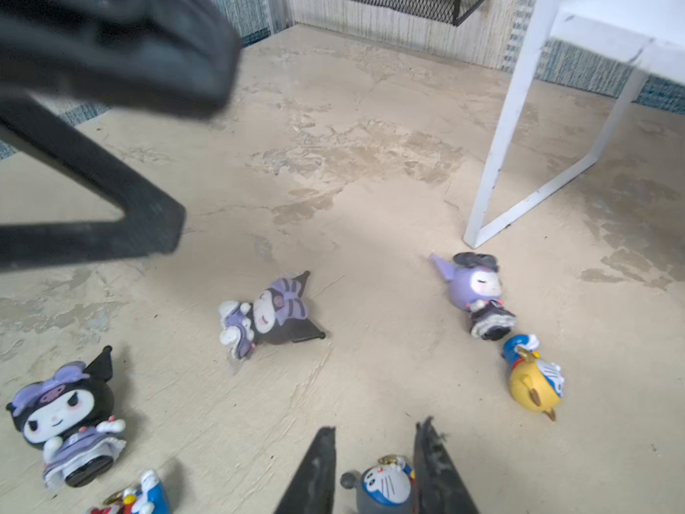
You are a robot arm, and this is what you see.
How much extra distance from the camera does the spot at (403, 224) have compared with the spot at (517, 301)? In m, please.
0.058 metres
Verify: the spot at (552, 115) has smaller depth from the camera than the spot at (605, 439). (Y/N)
N
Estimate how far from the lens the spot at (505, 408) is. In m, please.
0.194 metres
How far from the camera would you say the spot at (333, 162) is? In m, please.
0.364 metres
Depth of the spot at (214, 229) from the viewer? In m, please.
0.310 metres
